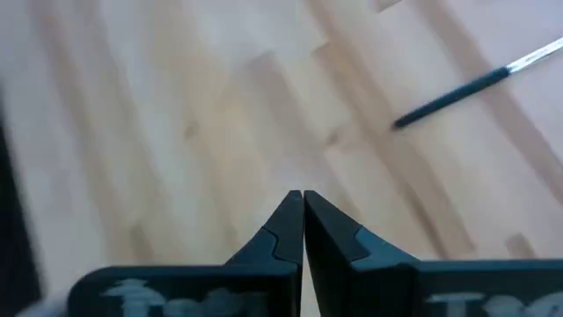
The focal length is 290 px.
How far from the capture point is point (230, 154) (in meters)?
0.23

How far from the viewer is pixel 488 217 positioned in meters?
0.19

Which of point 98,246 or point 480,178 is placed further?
point 98,246

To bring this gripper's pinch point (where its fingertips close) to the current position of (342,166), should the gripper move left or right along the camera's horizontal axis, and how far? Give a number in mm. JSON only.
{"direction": "right", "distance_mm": 36}

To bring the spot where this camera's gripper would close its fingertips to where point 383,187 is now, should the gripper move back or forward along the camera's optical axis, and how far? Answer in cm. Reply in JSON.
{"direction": "forward", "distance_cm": 9.6}

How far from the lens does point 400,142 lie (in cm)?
20.7

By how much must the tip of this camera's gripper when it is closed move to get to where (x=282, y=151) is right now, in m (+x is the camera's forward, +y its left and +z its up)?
(0.116, 0.008, 0.022)

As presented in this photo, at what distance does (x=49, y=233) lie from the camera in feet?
0.86

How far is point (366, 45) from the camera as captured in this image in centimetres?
22.3

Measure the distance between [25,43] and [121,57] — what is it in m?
0.13

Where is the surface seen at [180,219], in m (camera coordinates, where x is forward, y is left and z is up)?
(0.236, 0.081, -0.052)

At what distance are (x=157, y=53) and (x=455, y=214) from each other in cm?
27.9

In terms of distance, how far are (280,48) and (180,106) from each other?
0.327 ft

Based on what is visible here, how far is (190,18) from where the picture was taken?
0.863 ft

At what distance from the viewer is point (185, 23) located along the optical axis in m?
0.26

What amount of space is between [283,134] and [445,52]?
0.439ft

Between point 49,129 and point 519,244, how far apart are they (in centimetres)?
40.2

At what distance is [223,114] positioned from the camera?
24.1cm

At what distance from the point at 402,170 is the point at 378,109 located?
48 mm

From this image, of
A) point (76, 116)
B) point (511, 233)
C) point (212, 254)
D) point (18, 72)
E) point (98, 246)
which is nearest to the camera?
point (511, 233)

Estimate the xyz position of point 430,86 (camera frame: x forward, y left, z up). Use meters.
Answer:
(0.208, -0.110, 0.051)

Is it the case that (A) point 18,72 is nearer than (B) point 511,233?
No

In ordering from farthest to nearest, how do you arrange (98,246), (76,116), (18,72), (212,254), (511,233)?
(18,72) > (76,116) > (98,246) > (212,254) > (511,233)

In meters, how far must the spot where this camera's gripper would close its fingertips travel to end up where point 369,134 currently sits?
0.12

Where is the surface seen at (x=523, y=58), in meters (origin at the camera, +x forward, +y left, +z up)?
(0.196, -0.169, 0.067)

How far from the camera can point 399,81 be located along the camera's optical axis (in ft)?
0.70

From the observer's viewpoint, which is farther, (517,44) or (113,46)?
(113,46)
